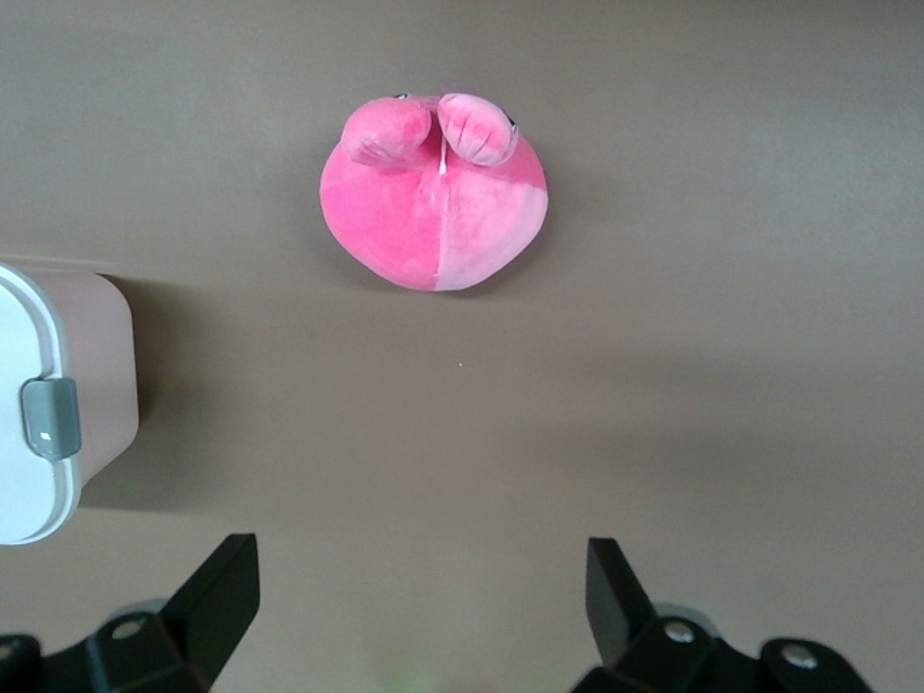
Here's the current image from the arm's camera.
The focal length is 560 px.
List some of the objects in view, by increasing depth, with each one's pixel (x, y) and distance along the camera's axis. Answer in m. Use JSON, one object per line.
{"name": "pink plush toy", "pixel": [425, 192], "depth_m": 0.393}
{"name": "white plastic container", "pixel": [68, 389], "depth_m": 0.417}

